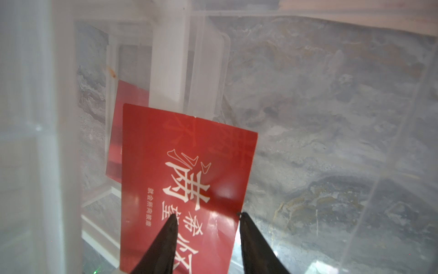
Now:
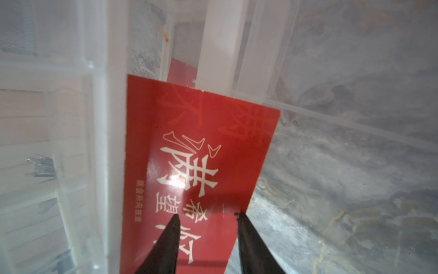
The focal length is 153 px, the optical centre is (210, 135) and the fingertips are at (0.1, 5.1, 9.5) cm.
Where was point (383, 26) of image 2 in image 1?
[290, 65]
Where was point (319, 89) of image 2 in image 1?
[255, 109]
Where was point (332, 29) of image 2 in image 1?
[258, 64]
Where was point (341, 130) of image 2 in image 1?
[273, 141]
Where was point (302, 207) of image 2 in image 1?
[254, 206]
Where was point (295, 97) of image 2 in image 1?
[238, 116]
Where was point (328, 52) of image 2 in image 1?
[258, 81]
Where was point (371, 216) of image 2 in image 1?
[299, 203]
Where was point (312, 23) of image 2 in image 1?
[245, 58]
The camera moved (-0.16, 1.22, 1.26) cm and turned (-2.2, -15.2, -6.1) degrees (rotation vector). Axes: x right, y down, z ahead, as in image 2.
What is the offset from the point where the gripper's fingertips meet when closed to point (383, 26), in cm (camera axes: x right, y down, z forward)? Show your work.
Same point in image 1: (290, 65)
Lens distortion: small
With the camera's turn undone = (290, 65) rotated by (2.2, 15.2, 6.1) degrees = (364, 55)
Disparity in y = 55 - 26 = 29 px
Pixels from centre = 55 - 135 = -80 px
Depth = (focal length * move down - pixels from centre * move ahead) / disparity = (153 * 1.22 - (-80) * 1.26) / 29 = (186.66 - (-100.8)) / 29 = 287.46 / 29 = 9.9 cm
Right of the camera ~ 11.3 cm
Down from the camera ~ -6.5 cm
Offset = (right, down, depth) - fingertips = (11.3, -6.5, 9.9) - (0.1, 5.1, 9.5) = (11.2, -11.6, 0.4) cm
Would the fingertips close on that exact spot? no
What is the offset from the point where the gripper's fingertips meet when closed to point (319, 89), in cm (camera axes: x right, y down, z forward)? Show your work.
Same point in image 1: (255, 109)
Lens distortion: small
With the camera's turn undone = (255, 109) rotated by (2.2, 15.2, 6.1) degrees = (308, 107)
Disparity in y = 107 - 89 = 18 px
Pixels from centre = 107 - 135 = -28 px
Depth = (focal length * move down - pixels from centre * move ahead) / disparity = (153 * 1.22 - (-28) * 1.26) / 18 = (186.66 - (-35.28)) / 18 = 221.94 / 18 = 12.3 cm
Right of the camera ~ 8.8 cm
Down from the camera ~ -3.4 cm
Offset = (right, down, depth) - fingertips = (8.8, -3.4, 12.3) - (0.1, 5.1, 9.5) = (8.7, -8.5, 2.8) cm
Would the fingertips close on that exact spot? no
